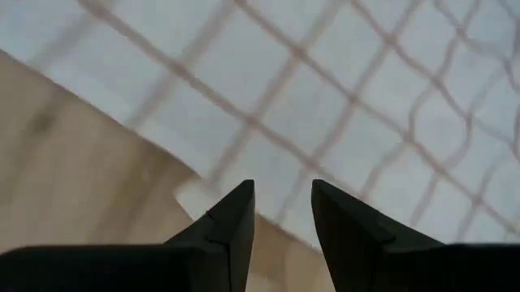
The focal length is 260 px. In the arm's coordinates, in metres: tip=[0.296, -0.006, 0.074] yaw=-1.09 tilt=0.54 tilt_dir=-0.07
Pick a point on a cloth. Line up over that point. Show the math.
Cloth: at (353, 92)
Where the gripper would land: (243, 186)
Gap right in the image ≈ 0.090 m
Gap up in the image ≈ 0.075 m
Image right, in the arm's axes = (cos(yaw), sin(yaw)) = (cos(-1.09), sin(-1.09)) = (0.462, -0.887)
Image up, in the arm's axes = (-sin(yaw), cos(yaw)) = (0.887, 0.462)
Move = gap right × image right + gap up × image up = 0.090 × (0.462, -0.887) + 0.075 × (0.887, 0.462) = (0.108, -0.045) m
New position = tip + move = (0.296, -0.006) + (0.108, -0.045) = (0.404, -0.051) m
Distance to move = √(0.108² + (-0.045)²) = 0.117 m
Lined up to begin with (within 0.02 m)? 0.117 ≥ 0.02, so no
